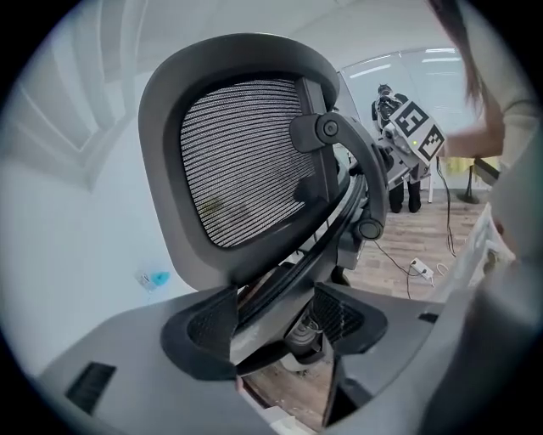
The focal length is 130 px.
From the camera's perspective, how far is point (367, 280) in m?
0.90

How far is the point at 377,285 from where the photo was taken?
32.51 inches

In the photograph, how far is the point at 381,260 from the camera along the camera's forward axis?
979 millimetres

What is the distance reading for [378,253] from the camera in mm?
1052

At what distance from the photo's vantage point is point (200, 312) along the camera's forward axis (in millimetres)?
47

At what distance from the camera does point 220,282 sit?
0.294ft
